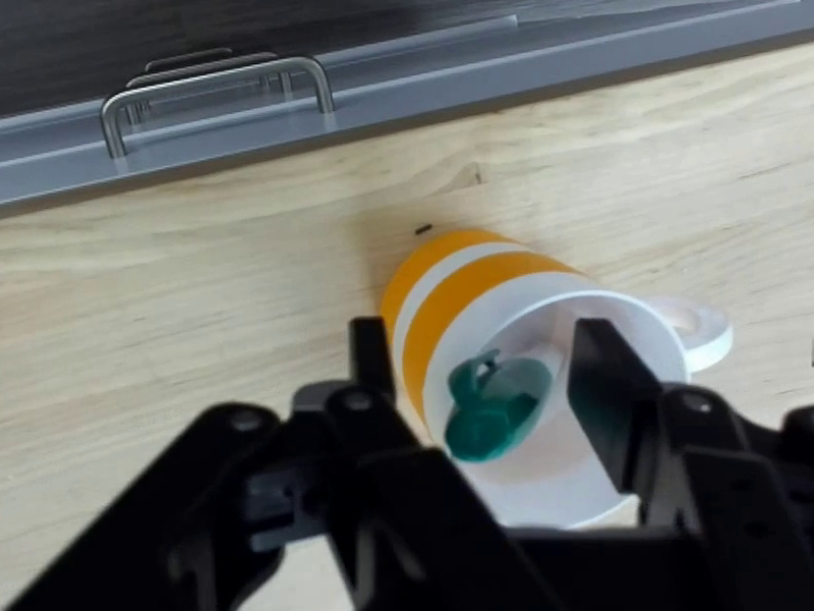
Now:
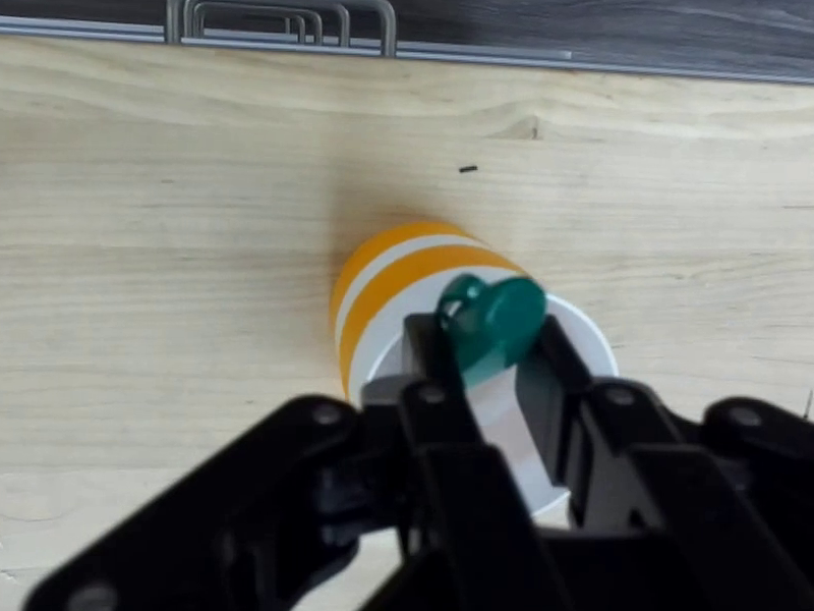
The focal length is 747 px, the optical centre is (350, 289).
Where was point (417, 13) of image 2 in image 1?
[359, 11]
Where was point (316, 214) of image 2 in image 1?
[290, 309]
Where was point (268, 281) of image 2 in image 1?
[260, 382]
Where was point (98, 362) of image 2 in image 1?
hidden
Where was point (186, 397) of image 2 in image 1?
hidden
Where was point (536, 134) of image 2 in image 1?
[480, 179]
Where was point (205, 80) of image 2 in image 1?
[150, 219]
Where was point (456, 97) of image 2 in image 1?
[393, 166]
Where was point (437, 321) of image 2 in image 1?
moved
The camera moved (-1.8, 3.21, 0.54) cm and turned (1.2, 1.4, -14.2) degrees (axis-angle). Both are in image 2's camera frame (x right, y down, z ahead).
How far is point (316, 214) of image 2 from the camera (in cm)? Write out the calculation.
Same point in image 1: (290, 309)
Lens distortion: small
With the camera's turn undone = (290, 309) rotated by (-1.2, -1.4, 14.2) degrees = (267, 307)
Parallax in y = 307 - 214 = 93 px
Pixels from centre = 307 - 289 = 18 px
Depth = (focal length * move down - pixels from centre * move ahead) / parallax = (747 * 3.21 - 18 * 0.54) / 93 = (2397.87 - 9.72) / 93 = 2388.15 / 93 = 25.7 cm
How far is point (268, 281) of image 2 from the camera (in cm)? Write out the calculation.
Same point in image 1: (260, 382)
Lens distortion: small
With the camera's turn undone = (260, 382) rotated by (-1.2, -1.4, 14.2) degrees = (219, 371)
Parallax in y = 371 - 281 = 90 px
Pixels from centre = 371 - 289 = 82 px
Depth = (focal length * move down - pixels from centre * move ahead) / parallax = (747 * 3.21 - 82 * 0.54) / 90 = (2397.87 - 44.28) / 90 = 2353.59 / 90 = 26.2 cm
